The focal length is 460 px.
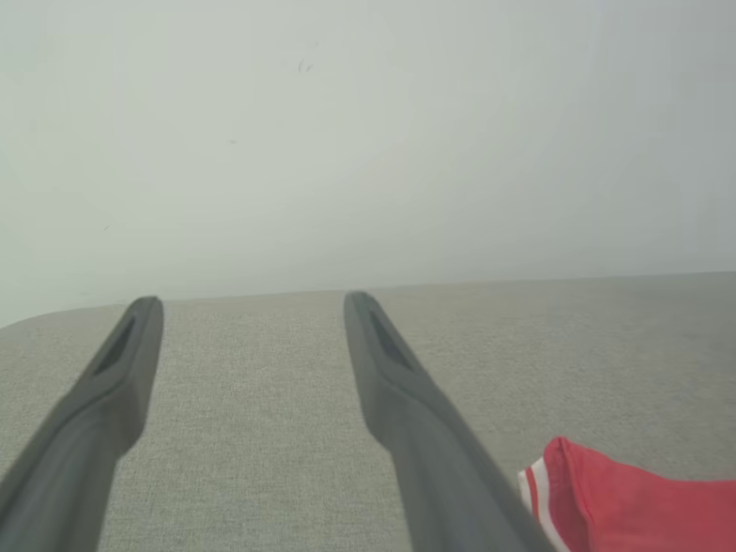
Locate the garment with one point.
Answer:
(688, 526)

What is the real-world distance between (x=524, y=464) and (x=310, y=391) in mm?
154

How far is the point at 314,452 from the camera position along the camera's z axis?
0.308 metres

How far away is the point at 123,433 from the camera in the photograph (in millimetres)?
75

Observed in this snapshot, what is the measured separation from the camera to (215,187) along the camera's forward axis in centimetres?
66.0

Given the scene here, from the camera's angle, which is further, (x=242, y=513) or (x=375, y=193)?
(x=375, y=193)

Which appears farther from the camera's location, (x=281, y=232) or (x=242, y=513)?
(x=281, y=232)

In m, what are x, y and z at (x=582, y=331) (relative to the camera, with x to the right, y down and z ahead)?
(0.193, 0.051, 0.465)

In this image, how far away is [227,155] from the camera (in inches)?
25.34

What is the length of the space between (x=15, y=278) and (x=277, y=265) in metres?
0.441

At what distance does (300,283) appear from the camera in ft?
2.432

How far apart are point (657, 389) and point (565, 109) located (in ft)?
1.499

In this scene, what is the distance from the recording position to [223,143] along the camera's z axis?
0.636 m

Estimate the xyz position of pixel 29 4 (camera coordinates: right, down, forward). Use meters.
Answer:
(-0.435, -0.359, 0.516)

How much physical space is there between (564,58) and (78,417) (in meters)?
0.755

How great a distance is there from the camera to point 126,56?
1.858ft

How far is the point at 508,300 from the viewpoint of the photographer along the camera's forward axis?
52.7 centimetres

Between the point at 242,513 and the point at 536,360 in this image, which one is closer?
the point at 242,513
